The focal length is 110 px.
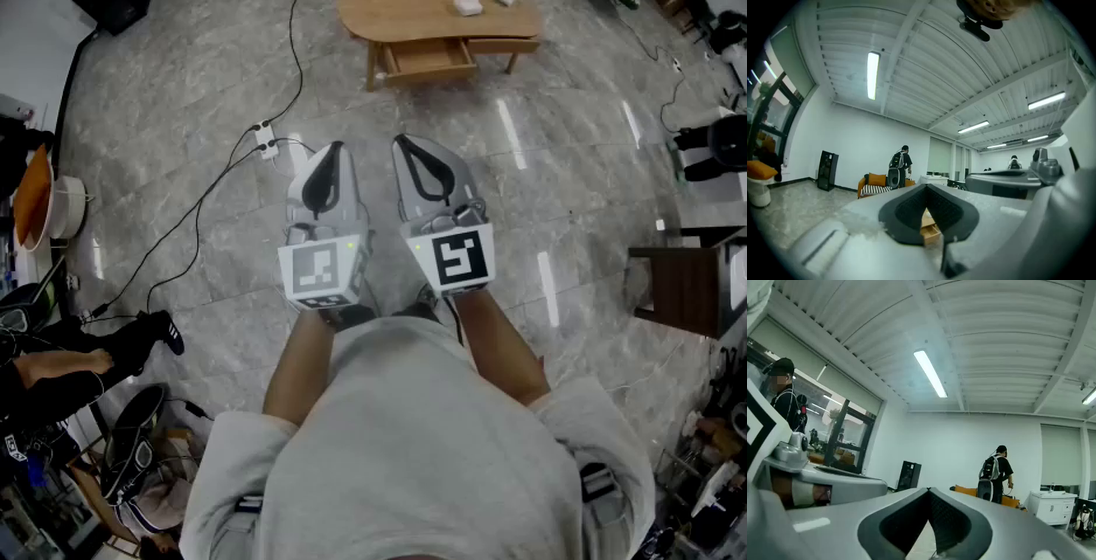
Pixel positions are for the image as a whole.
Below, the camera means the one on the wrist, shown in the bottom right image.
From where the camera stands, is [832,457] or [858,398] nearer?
[832,457]

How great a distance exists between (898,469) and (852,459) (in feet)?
4.47

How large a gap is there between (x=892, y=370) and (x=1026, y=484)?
3870mm

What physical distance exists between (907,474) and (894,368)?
2.50 m

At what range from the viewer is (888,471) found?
3.03 meters

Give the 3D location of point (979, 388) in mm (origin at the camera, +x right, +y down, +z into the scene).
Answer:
(1217, -698, 2168)

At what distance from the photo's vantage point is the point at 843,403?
2354mm

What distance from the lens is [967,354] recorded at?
155.4cm

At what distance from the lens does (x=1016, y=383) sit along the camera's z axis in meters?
1.68

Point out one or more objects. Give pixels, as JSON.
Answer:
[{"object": "backpack", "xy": [994, 468]}]

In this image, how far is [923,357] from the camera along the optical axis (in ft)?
4.58

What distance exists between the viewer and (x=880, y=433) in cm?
284.5

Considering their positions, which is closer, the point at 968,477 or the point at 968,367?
the point at 968,367

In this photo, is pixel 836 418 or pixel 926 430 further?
pixel 926 430

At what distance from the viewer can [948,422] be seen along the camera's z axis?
308.7 centimetres

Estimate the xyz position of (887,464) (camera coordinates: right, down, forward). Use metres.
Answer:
(-1.018, 1.256, 2.998)

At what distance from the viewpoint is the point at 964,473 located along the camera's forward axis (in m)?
2.35

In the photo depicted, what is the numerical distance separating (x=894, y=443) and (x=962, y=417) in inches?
83.34
